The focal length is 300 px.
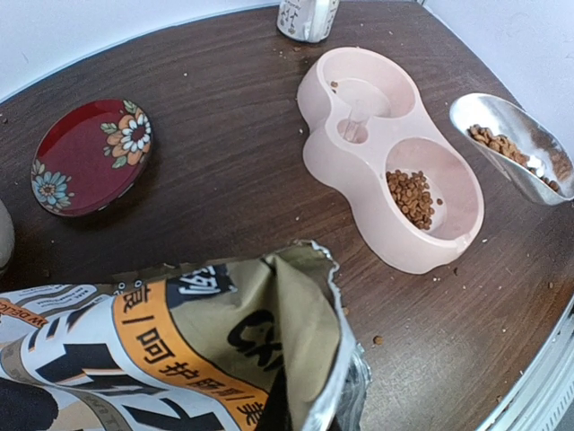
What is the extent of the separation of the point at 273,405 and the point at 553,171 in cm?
24.8

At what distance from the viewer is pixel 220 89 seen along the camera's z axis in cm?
35.5

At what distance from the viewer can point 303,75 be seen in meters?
0.386

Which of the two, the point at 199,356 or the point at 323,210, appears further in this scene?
the point at 323,210

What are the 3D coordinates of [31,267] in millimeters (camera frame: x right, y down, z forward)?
(-280, 45, 235)

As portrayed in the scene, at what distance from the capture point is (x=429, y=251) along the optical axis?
0.271 m

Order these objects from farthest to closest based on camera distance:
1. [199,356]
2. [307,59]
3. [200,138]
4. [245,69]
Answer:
[307,59] → [245,69] → [200,138] → [199,356]

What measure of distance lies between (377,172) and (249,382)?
0.237m

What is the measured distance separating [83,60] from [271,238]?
0.413m

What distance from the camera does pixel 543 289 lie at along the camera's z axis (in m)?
0.331

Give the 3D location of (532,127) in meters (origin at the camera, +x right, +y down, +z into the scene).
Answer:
(0.178, -0.072, 0.170)

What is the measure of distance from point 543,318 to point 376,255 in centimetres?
28.9

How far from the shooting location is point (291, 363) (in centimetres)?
6.1

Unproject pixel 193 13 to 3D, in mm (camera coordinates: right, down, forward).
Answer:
(-175, -362, 413)

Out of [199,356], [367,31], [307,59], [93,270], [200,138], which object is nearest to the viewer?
[199,356]

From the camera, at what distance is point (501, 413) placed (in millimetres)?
258

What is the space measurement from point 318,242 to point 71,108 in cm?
37.1

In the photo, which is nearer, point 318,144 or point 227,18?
point 318,144

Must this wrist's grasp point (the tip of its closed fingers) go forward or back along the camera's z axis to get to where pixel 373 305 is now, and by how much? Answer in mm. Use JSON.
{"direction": "forward", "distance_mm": 192}

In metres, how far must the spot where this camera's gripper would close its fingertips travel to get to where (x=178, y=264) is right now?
0.209

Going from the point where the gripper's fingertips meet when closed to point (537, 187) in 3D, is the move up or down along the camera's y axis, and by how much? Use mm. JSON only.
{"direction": "up", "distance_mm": 77}

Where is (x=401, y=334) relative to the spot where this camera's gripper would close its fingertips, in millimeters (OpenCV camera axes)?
(107, 58, 186)

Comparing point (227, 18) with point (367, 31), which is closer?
point (227, 18)

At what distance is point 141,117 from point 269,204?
0.599ft

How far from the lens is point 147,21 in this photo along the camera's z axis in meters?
0.381

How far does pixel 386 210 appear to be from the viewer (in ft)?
0.900

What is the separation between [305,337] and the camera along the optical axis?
0.208ft
